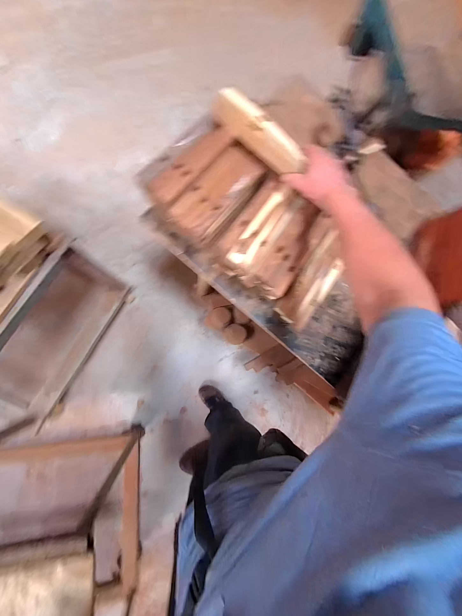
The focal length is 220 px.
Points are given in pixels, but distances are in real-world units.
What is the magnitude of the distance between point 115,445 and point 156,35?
257.2 centimetres

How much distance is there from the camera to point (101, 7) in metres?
1.374

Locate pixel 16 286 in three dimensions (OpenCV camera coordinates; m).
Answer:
(-0.500, -0.051, 0.512)

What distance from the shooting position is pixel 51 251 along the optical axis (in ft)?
1.786

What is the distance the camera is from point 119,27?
138.6cm

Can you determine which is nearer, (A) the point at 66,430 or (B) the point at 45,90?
(A) the point at 66,430

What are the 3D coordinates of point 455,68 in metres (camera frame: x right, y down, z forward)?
(0.805, -0.859, 0.785)

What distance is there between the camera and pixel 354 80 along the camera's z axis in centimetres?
97.7

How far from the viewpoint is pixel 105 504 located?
1.013 m

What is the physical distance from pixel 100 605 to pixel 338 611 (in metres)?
1.402

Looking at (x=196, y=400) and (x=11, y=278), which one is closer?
(x=11, y=278)

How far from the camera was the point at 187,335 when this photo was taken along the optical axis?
4.225 feet

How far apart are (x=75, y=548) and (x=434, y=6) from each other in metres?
1.992

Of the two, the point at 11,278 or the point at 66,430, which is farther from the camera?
the point at 66,430

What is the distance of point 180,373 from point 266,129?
3.773 feet

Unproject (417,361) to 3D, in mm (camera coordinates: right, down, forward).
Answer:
(184, 53, 217)

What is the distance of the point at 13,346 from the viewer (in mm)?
1109

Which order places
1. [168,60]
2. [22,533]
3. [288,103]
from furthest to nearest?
[168,60]
[22,533]
[288,103]

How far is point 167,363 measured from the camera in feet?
4.117

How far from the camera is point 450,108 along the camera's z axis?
0.824 metres

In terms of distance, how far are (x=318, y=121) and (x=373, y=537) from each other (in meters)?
0.960

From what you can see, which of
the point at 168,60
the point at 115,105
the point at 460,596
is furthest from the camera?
the point at 168,60

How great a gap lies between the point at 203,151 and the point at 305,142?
49.9 centimetres
